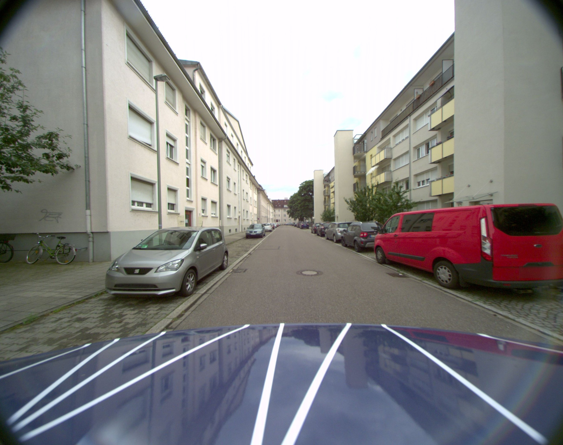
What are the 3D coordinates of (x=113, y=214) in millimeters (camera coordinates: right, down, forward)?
(-6476, -394, 7586)

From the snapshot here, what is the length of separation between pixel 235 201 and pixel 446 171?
21.3 metres

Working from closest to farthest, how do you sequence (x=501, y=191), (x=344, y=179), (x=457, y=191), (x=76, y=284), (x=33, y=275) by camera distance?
(x=76, y=284) < (x=33, y=275) < (x=501, y=191) < (x=457, y=191) < (x=344, y=179)

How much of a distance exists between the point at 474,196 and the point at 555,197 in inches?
95.1

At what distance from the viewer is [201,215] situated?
15.7 m

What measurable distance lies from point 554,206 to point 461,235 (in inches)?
321

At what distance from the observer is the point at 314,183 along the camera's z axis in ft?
190

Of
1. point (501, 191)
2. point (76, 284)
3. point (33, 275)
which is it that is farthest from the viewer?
point (501, 191)

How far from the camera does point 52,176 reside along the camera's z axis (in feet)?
20.0

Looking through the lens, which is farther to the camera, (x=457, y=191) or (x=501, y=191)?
(x=457, y=191)

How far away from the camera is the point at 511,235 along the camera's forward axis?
4.89 metres

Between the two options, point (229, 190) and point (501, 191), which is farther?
point (229, 190)

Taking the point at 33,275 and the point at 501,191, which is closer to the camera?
the point at 33,275

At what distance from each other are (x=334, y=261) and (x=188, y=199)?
11070mm

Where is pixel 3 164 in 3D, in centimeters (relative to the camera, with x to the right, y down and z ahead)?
(-728, -156, 516)

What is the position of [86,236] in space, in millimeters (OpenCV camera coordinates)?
(-7022, 410, 7080)

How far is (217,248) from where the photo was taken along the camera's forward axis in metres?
6.11

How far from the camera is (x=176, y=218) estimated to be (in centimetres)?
1191

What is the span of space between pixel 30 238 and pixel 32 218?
0.74 meters

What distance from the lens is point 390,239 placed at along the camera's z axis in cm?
684

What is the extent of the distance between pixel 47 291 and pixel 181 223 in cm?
803

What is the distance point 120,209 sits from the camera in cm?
792

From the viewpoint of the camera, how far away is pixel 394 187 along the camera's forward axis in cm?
1938
